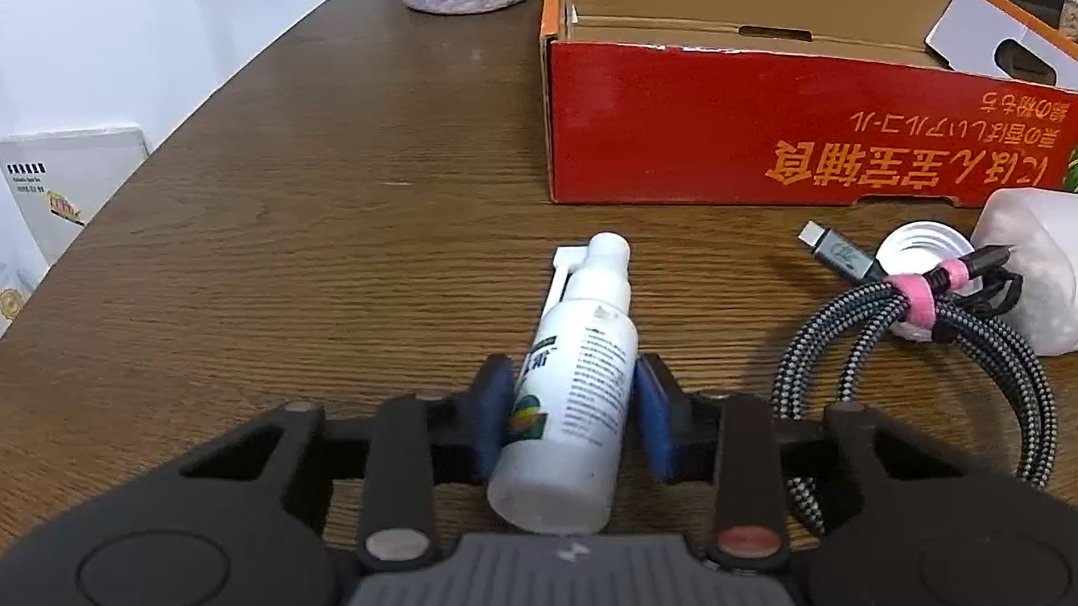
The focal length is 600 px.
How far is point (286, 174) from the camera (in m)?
0.268
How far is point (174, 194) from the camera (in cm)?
25.4
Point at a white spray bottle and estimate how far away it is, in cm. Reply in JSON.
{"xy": [559, 463], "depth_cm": 11.9}
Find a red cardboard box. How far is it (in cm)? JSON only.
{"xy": [706, 74], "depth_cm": 20.7}
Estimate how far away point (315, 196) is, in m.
0.252
